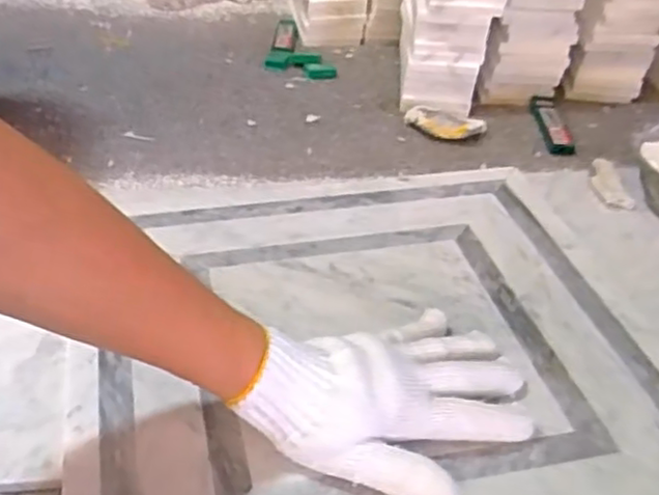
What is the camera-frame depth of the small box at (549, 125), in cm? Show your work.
Edges: (539, 96), (565, 155)
Actual size across the view ≈ 6.9 cm
Size in pixels = √((565 − 539)² + (155 − 96)²) = 64 px
Focal length ≈ 700 px
Distance = focal length × actual size ÷ size in pixels = 700 × 6.9 ÷ 64 = 75.5 cm
